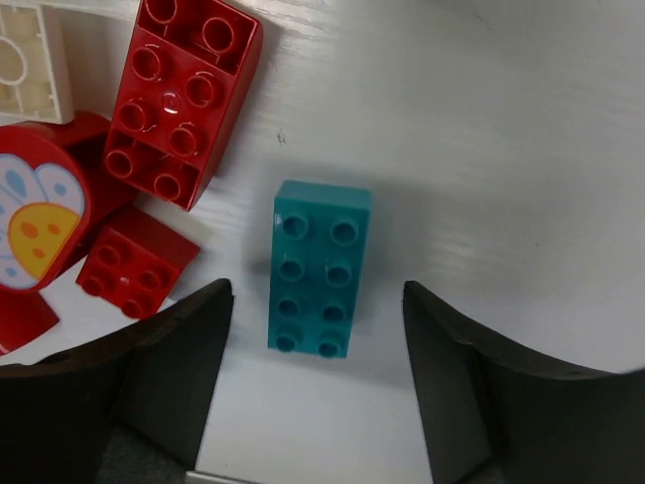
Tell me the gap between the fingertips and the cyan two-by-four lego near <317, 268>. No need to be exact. roughly 2cm
